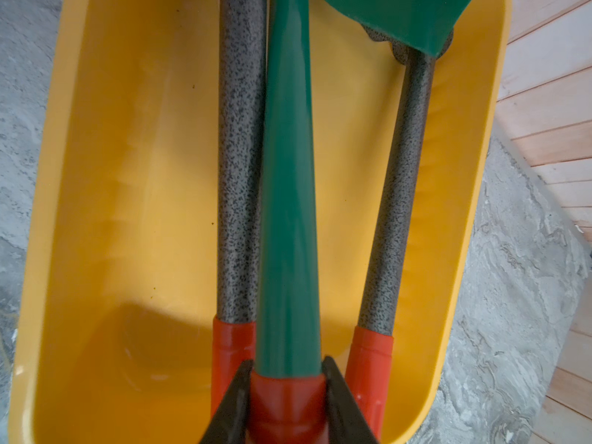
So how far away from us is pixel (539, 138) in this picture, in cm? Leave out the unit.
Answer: 33.8
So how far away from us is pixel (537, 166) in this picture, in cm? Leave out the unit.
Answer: 37.9
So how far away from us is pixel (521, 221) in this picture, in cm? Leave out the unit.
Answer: 34.9
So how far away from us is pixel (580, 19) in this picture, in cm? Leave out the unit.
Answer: 22.2
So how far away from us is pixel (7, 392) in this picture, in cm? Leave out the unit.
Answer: 14.2
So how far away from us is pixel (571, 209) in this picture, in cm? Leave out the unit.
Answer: 42.4
